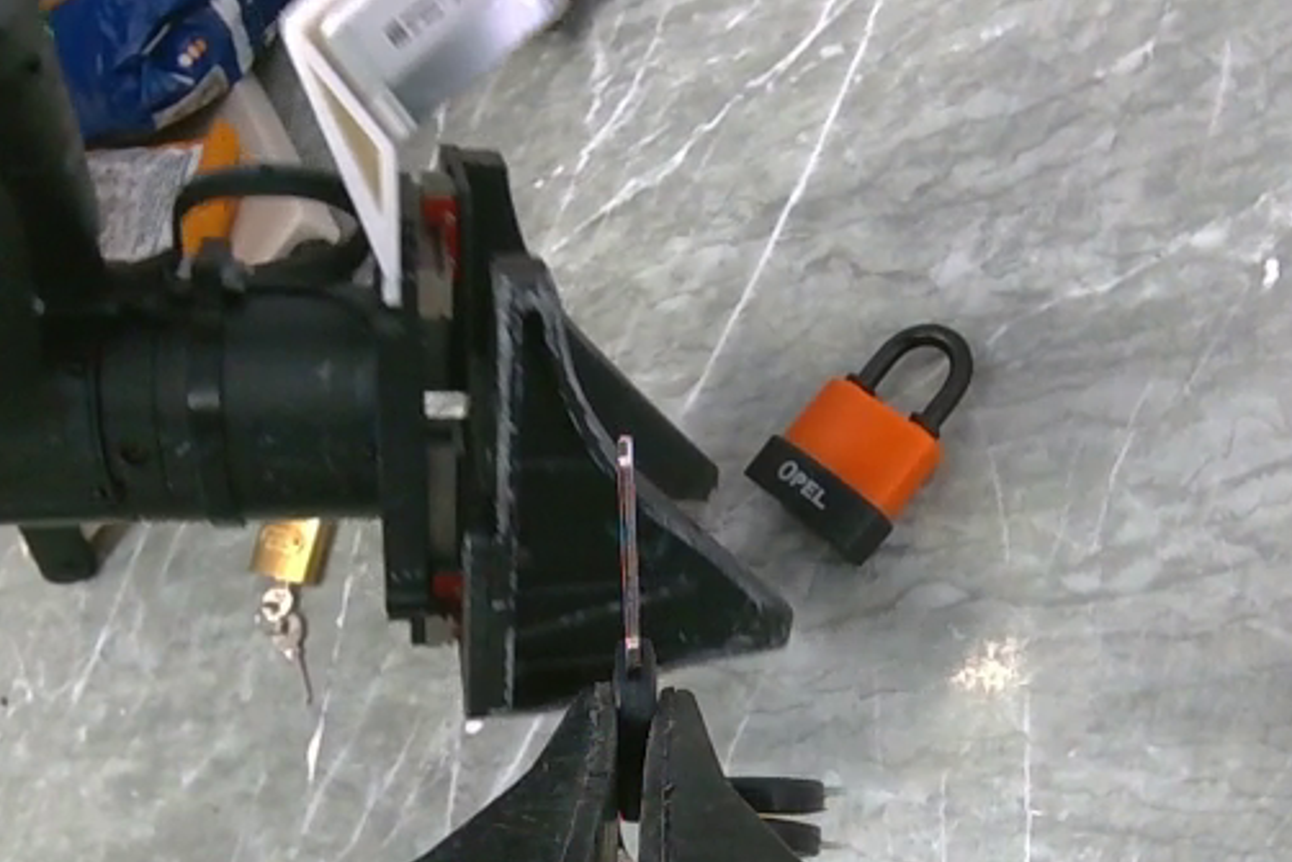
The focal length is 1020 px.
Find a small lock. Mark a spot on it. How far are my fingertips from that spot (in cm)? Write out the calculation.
Where the fingertips would meet: pixel (639, 707), depth ~ 14.9 cm
Small lock: pixel (848, 464), depth ~ 29.6 cm
Ahead = object depth - fingertip depth = 29.6 - 14.9 = 14.7 cm
Right of the fingertips ~ 5.6 cm
Down from the fingertips ~ -5.3 cm
Distance = sqrt(ahead**2 + right**2 + down**2) = sqrt(14.7**2 + 5.6**2 + (-5.3)**2) = 16.6 cm
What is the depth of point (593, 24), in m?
0.431
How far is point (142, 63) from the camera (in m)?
0.480
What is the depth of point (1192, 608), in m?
0.259
